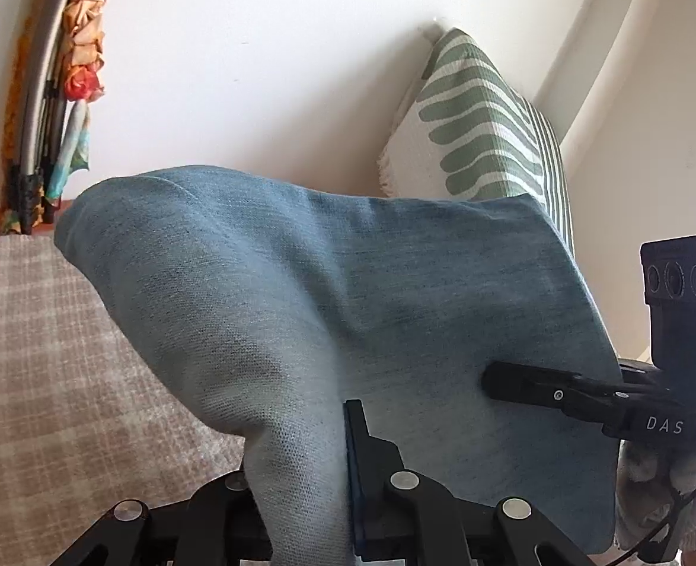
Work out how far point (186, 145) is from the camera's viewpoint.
17.2 inches

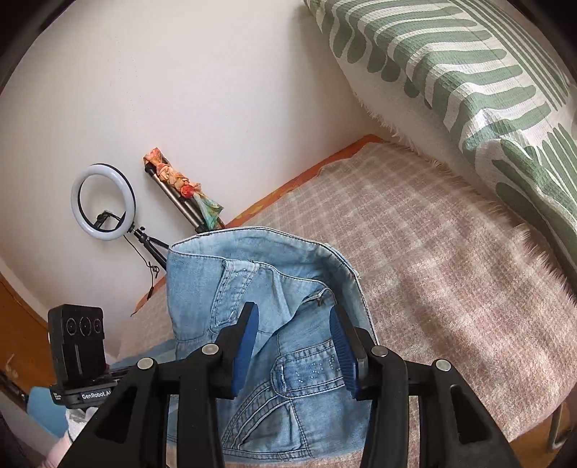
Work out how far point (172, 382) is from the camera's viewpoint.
2.3 inches

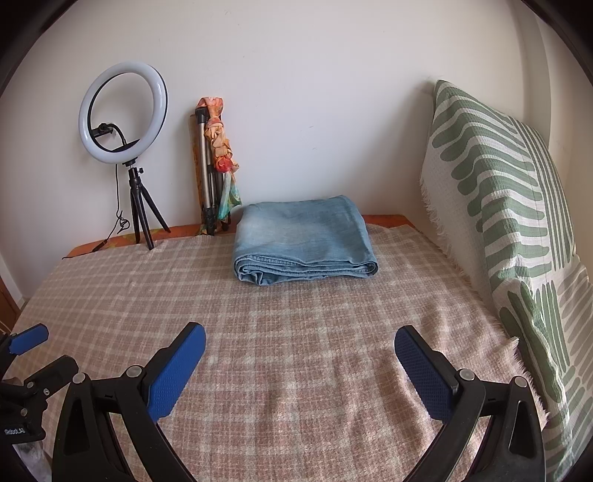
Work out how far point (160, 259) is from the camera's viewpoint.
17.6 inches

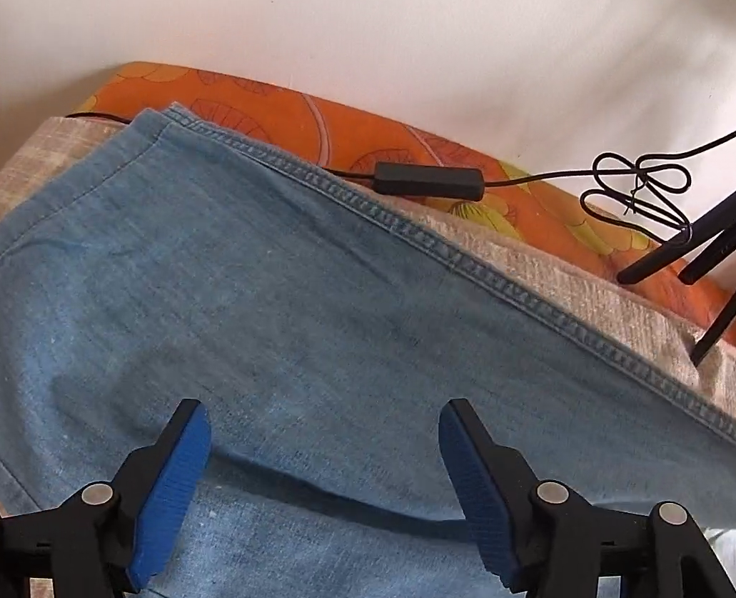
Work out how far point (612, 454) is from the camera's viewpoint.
7.8 inches

